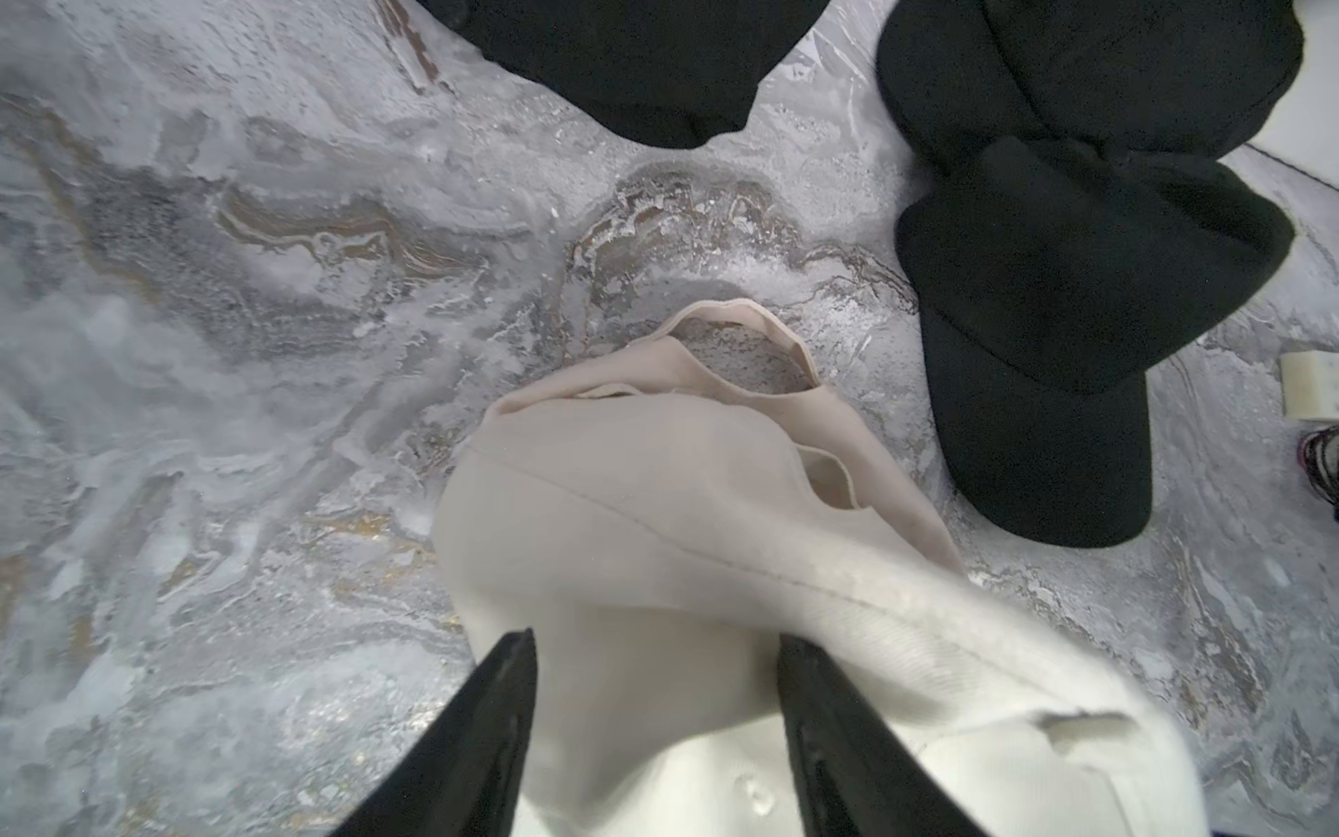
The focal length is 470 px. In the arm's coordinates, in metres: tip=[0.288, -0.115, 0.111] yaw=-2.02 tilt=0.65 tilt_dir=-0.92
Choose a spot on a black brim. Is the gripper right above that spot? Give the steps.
Black brim: pixel (1048, 457)
Spot straight below the gripper: (578, 554)
Error right in the picture ≈ 0.256 m
Error up in the picture ≈ 0.035 m
Picture right, in the arm's axes = (cos(yaw), sin(yaw)) = (cos(-2.02), sin(-2.02)) = (-0.434, -0.901)
Picture up, in the arm's axes = (-sin(yaw), cos(yaw)) = (0.901, -0.434)
Move = error right * picture right + error up * picture up = 0.256 * (-0.434, -0.901) + 0.035 * (0.901, -0.434) = (-0.080, -0.246) m
Goal = tip + move = (0.288, -0.115) + (-0.080, -0.246) = (0.208, -0.361) m
Length of the move = sqrt((-0.080)^2 + (-0.246)^2) = 0.259 m
Lined up (within 0.02 m)? 0.259 >= 0.02, so no
